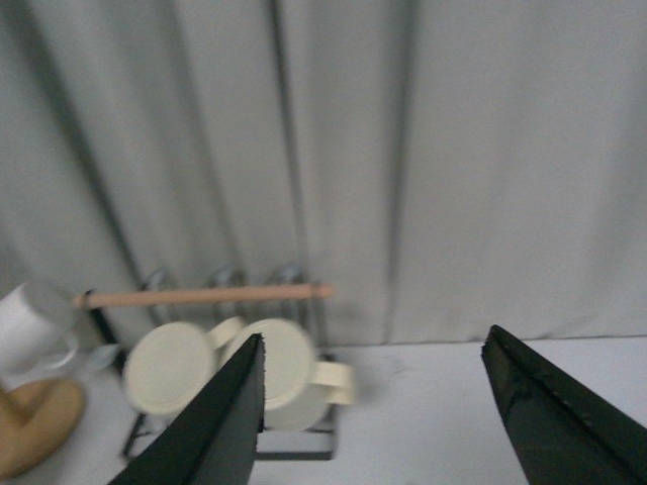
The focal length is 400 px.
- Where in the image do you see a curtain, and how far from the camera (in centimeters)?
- (485,152), 31.5cm
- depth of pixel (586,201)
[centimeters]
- 34.5cm.
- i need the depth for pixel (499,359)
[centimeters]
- 9.3cm.
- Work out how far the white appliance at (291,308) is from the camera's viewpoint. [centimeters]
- There isn't a white appliance in this view.
